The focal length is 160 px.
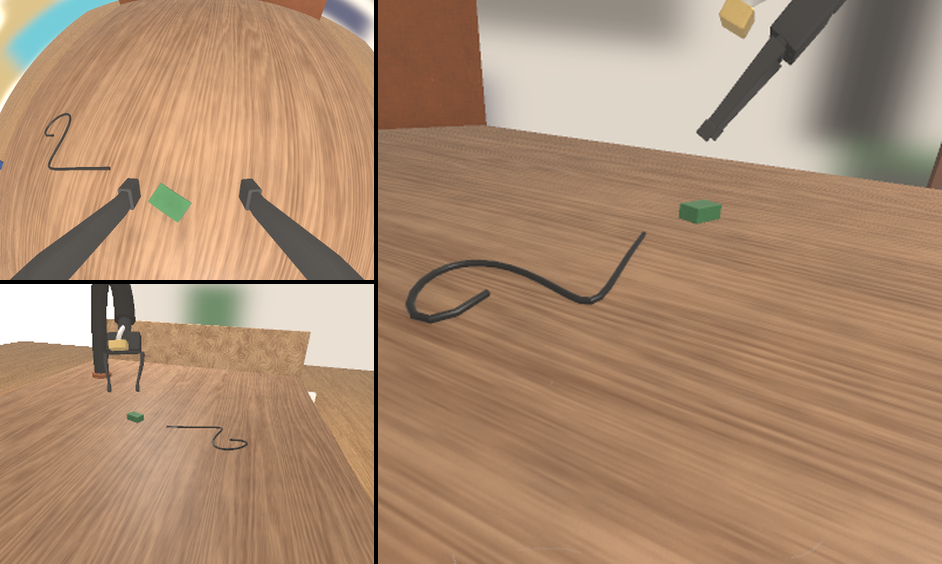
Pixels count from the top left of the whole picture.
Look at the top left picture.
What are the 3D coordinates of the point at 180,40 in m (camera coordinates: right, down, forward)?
(-0.018, -0.264, 0.360)

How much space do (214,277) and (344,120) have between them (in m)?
0.39

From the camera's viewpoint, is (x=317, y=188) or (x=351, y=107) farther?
(x=351, y=107)

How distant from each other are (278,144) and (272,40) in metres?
0.34

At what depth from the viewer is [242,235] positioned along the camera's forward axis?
0.569 feet

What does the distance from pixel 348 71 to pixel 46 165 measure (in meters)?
0.89

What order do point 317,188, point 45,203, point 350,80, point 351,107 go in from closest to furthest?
point 317,188 < point 45,203 < point 351,107 < point 350,80

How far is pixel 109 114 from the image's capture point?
0.908 feet

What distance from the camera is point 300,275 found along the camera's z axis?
5.04 inches

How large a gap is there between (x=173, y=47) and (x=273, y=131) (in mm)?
305

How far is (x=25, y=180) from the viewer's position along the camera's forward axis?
0.23 m

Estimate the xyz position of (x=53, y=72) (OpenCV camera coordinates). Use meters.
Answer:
(-0.506, -0.257, 0.407)

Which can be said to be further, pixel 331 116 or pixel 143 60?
pixel 143 60

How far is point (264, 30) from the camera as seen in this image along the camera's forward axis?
0.37m

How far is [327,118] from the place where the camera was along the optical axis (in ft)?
0.75

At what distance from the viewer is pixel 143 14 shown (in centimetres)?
49.9

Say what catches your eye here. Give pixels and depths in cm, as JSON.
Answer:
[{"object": "block", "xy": [169, 202], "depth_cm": 18.3}]

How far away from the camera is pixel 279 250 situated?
0.15m
